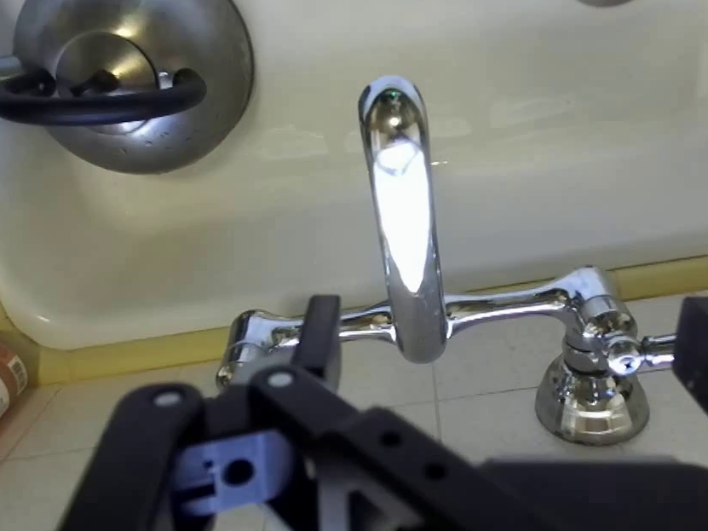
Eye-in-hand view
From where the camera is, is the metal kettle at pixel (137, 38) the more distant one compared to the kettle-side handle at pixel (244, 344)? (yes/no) yes
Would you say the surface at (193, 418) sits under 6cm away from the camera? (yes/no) no
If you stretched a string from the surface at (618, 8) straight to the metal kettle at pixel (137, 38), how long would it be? Approximately 43cm.
